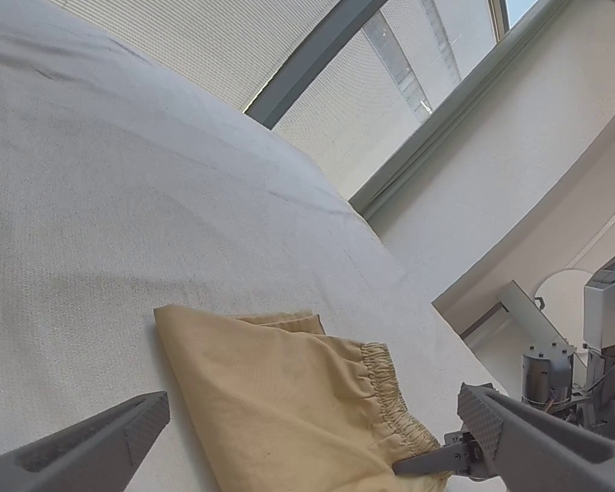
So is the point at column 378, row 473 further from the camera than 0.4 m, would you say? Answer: no
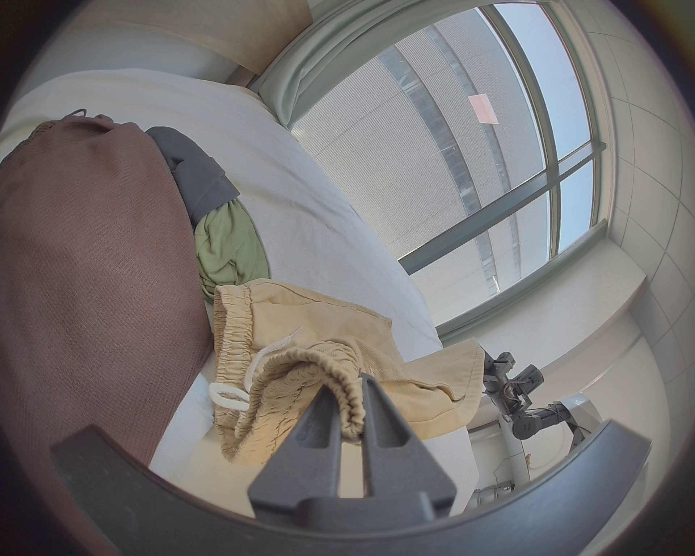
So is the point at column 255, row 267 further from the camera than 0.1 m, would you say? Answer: yes
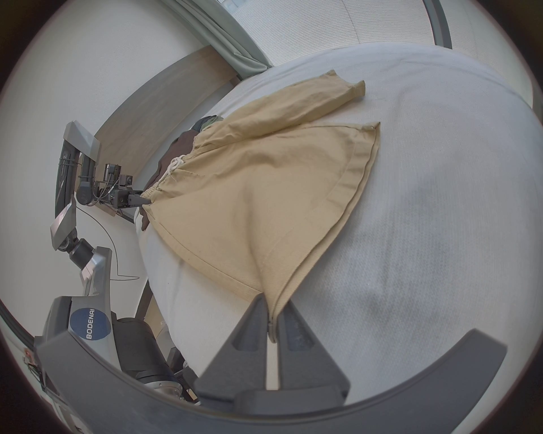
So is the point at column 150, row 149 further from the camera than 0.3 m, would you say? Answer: yes
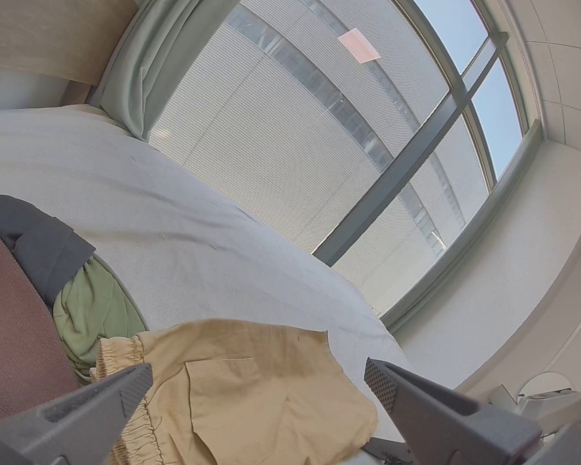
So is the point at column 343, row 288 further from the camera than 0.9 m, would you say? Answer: yes
